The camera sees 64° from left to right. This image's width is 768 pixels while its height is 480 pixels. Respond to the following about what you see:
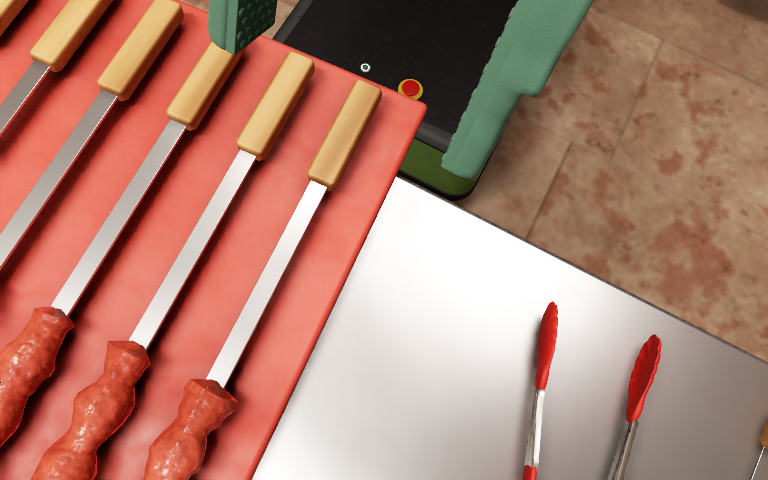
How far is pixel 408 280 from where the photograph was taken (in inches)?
15.83

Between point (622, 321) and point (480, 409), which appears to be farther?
point (622, 321)

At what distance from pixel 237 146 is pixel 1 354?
0.577 ft

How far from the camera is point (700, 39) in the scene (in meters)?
1.603

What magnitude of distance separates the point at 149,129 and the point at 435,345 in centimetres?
23.6

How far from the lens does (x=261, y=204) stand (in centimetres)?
39.9

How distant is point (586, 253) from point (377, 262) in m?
1.086

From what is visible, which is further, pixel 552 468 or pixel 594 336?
pixel 594 336

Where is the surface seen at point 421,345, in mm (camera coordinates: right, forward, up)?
(24, 389, -67)

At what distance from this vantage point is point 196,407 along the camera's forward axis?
329 millimetres

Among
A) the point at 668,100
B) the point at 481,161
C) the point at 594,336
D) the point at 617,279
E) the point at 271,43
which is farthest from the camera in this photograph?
the point at 668,100

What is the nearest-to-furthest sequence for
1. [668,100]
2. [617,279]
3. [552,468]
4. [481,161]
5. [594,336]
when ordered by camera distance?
[481,161] → [552,468] → [594,336] → [617,279] → [668,100]

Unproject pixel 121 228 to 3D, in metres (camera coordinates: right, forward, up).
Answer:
(-0.158, 0.371, 0.007)

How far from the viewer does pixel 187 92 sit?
15.64 inches

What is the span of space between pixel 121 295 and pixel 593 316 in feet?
0.981

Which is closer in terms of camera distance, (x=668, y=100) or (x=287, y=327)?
(x=287, y=327)

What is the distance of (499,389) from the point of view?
15.11 inches

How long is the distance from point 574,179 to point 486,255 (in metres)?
1.111

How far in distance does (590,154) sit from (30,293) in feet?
4.359

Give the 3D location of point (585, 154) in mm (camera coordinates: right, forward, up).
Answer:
(481, 1469, 204)

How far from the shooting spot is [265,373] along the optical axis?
36.5cm

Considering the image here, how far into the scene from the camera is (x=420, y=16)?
1.233 meters

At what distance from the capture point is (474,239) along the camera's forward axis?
16.33 inches
